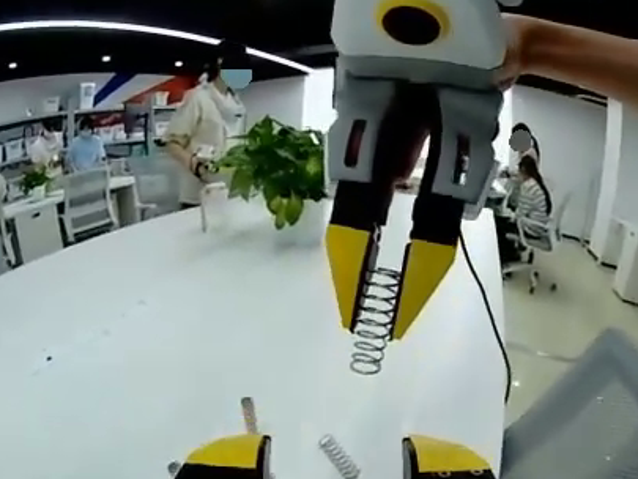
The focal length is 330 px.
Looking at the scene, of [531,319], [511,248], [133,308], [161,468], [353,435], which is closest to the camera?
[161,468]

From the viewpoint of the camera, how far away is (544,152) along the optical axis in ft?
14.206

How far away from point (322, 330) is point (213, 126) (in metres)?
1.293

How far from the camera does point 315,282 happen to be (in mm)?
649

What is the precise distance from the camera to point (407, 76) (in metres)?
0.144

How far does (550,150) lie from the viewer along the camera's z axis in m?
4.265

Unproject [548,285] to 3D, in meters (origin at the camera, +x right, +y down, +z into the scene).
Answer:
(2.203, 0.377, 2.624)

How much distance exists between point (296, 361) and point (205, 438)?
16.3cm

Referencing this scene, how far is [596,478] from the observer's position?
0.152m

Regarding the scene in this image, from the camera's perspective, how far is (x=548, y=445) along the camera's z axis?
21.9 cm

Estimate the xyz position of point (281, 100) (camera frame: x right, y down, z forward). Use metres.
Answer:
(-0.777, -2.805, 6.238)

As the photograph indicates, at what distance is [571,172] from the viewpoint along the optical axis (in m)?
4.128

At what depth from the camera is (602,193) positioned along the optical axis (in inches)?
135.28

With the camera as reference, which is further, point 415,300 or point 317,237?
point 317,237

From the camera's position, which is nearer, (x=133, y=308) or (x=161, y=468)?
(x=161, y=468)

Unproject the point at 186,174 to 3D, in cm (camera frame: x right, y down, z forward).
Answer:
(-66.2, -34.2, 156.3)

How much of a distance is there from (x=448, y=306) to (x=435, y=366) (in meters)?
0.191

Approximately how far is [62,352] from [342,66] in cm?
52.7

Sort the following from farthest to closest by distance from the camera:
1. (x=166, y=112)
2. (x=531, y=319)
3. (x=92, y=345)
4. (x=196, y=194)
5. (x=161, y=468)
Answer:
(x=166, y=112) > (x=531, y=319) > (x=196, y=194) > (x=92, y=345) > (x=161, y=468)

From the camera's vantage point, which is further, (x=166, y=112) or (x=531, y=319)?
(x=166, y=112)

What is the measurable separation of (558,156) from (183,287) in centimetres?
561.2

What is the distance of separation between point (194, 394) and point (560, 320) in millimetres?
2618

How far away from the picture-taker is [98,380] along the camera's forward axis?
0.335 m
